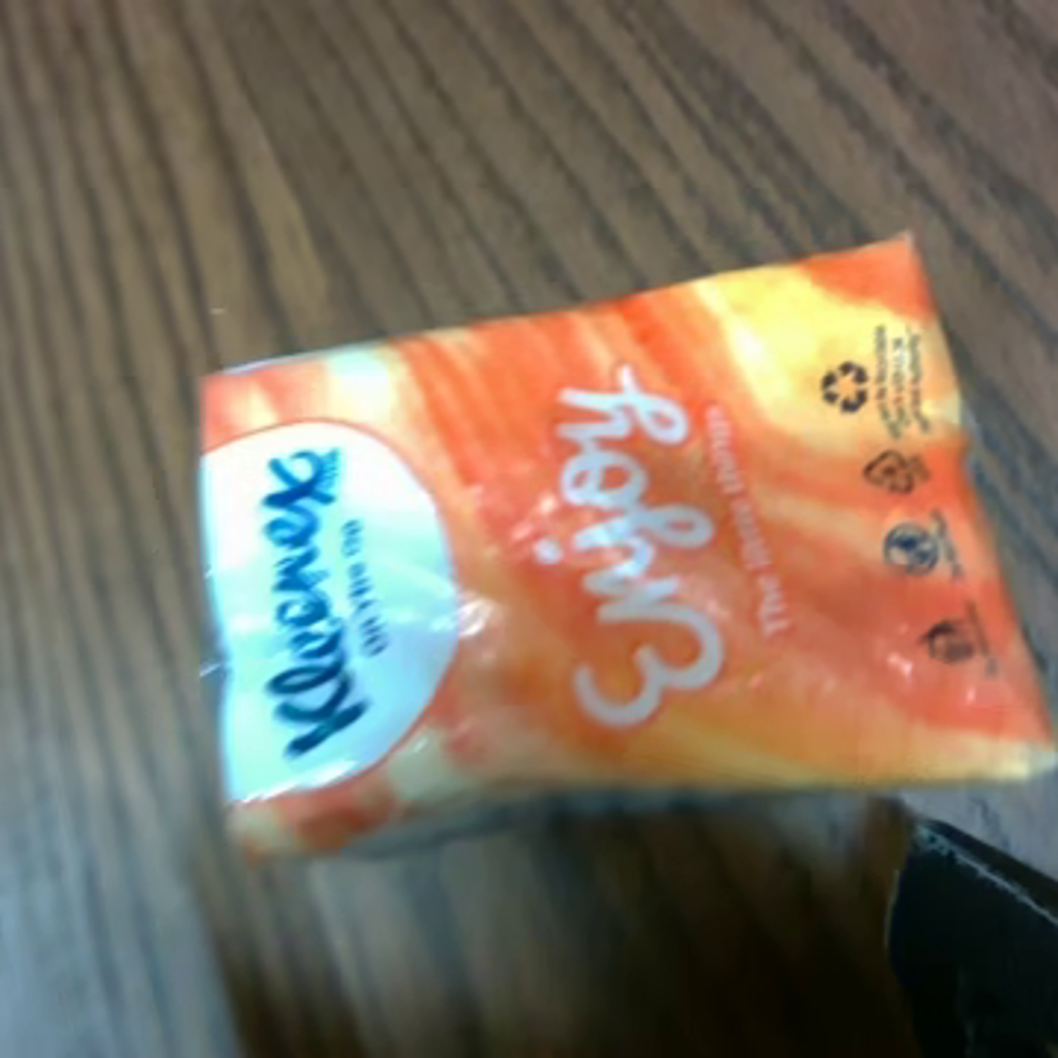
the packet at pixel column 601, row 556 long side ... 2.9 inches
